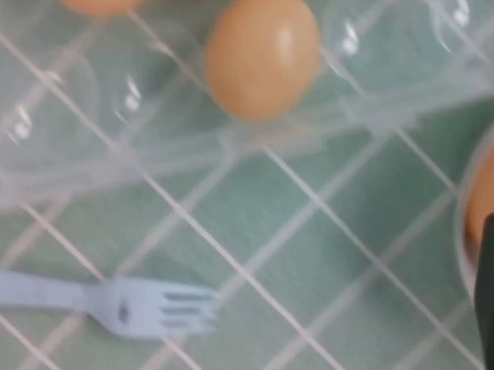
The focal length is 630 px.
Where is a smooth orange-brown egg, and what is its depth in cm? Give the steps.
Location: (264, 46)
Opposite edges: (217, 101), (309, 9)
Size in pixels = sqrt((309 - 217)^2 + (101 - 9)^2) = 130 px
Real size: about 4.9 cm
Depth = focal length * real size / size in pixels = 630 * 4.9 / 130 = 23.7 cm
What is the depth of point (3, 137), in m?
0.287
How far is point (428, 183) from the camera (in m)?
0.278
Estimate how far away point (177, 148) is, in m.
0.282
